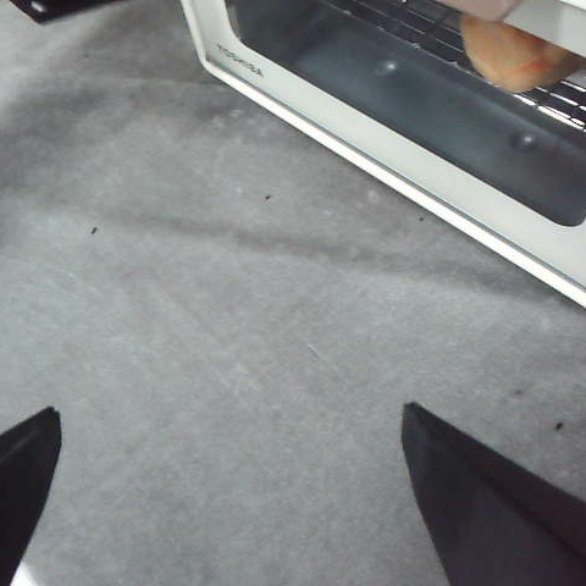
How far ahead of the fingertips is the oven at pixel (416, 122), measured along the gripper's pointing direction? Something like 0.264 m.
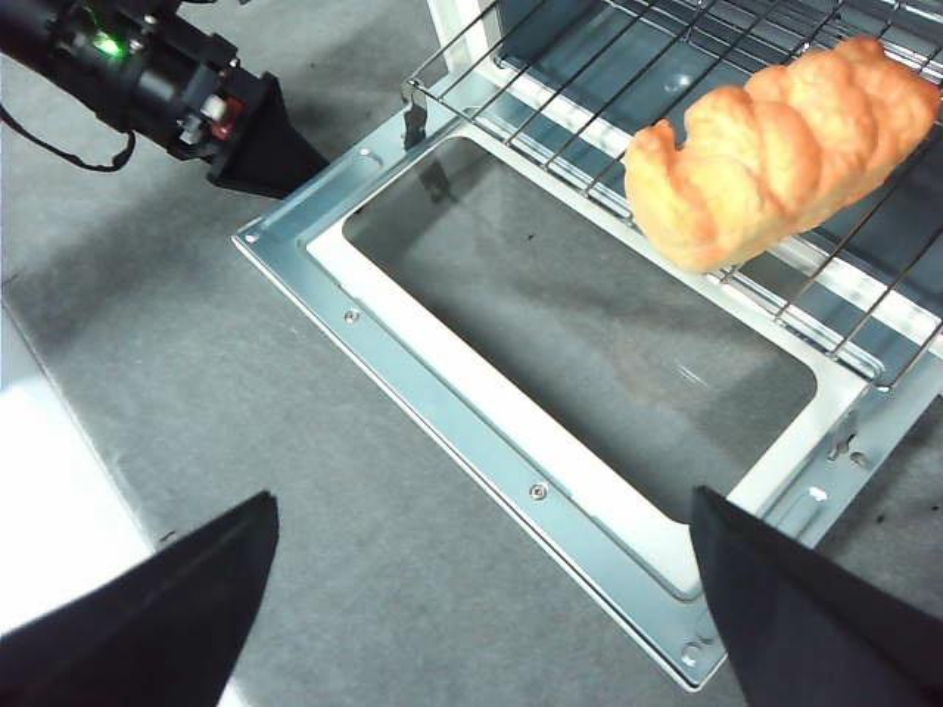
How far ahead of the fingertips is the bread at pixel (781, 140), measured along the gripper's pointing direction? Something like 0.125 m.
